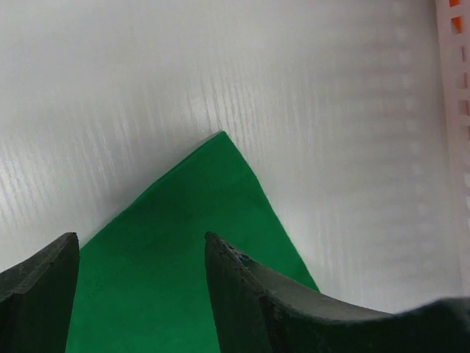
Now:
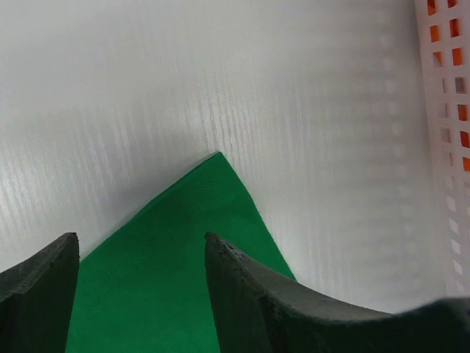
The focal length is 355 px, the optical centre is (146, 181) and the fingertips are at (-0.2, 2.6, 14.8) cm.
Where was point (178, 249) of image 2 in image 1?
[181, 233]
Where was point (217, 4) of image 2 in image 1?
out of view
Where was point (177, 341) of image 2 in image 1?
[181, 329]
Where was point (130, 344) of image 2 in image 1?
[134, 332]
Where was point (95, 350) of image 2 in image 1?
[98, 339]
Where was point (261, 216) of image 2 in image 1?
[267, 197]
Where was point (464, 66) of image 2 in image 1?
out of view
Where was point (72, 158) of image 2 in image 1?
[69, 142]
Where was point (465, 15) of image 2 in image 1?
out of view
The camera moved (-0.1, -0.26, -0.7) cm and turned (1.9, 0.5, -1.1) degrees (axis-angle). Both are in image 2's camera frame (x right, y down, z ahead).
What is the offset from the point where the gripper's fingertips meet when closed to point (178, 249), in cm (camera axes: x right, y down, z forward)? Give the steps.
Same point in image 1: (181, 233)
Lens distortion: small
With the camera's turn undone = (181, 233) rotated by (-1.9, -0.5, 1.1) degrees = (177, 246)
Shift in y = 246 - 249 = -3 px, too small to triangulate
Depth ≈ 17.8 cm
Right of the camera = (x - centre x) · depth / focal length = (178 - 146) · 17.8 / 355 = 1.6 cm
Down from the camera = (y - centre y) · depth / focal length = (249 - 181) · 17.8 / 355 = 3.4 cm
From the fingertips = (right, down, depth) - fingertips = (1.6, 3.4, 17.8) - (-0.2, 2.6, 14.8) = (1.8, 0.8, 3.0) cm
Between the fingers? no
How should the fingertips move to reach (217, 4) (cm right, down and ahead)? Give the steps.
Same point in image 1: out of view, so can't triangulate
Depth ≈ 15.5 cm
Right of the camera = (x - centre x) · depth / focal length = (217 - 146) · 15.5 / 355 = 3.1 cm
Down from the camera = (y - centre y) · depth / focal length = (4 - 181) · 15.5 / 355 = -7.7 cm
From the fingertips = (right, down, depth) - fingertips = (3.1, -7.7, 15.5) - (-0.2, 2.6, 14.8) = (3.3, -10.3, 0.7) cm
Between the fingers? no
